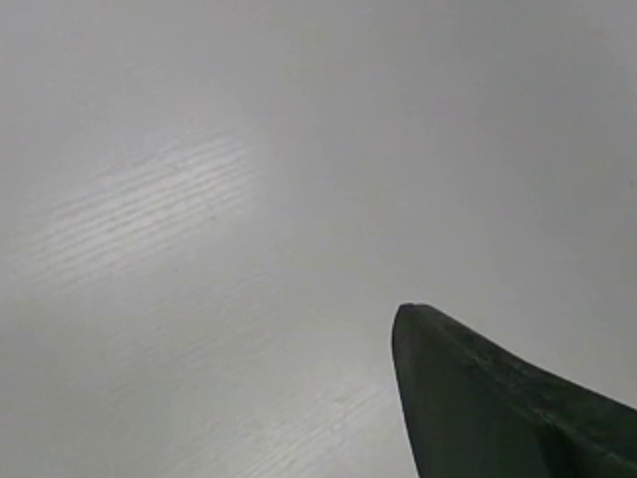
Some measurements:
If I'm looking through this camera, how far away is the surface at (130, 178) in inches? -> 14.6 inches
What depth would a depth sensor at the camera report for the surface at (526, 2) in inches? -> 21.1 inches
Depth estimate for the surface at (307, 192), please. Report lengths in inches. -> 16.6 inches
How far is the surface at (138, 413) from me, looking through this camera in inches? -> 13.9 inches
